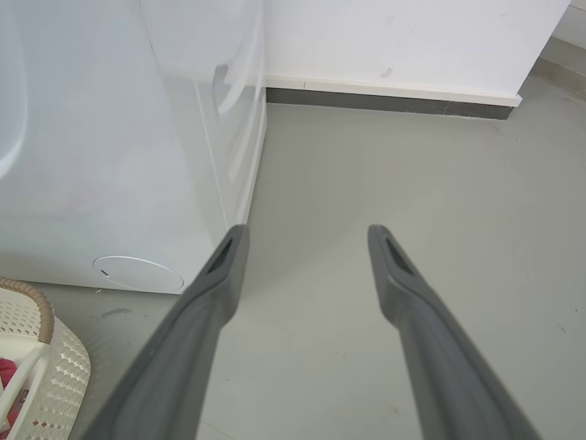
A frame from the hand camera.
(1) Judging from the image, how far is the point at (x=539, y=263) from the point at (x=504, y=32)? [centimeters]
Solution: 52.6 centimeters
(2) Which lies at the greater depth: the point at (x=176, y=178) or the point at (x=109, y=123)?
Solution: the point at (x=176, y=178)
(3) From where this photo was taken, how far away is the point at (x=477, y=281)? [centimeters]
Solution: 51.5 centimeters
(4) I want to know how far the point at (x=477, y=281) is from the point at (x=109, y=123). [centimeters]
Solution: 57.1 centimeters
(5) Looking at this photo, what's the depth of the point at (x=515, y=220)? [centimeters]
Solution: 60.1 centimeters
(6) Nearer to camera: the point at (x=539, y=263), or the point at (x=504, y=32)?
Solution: the point at (x=539, y=263)
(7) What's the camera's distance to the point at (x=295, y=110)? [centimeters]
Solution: 83.8 centimeters
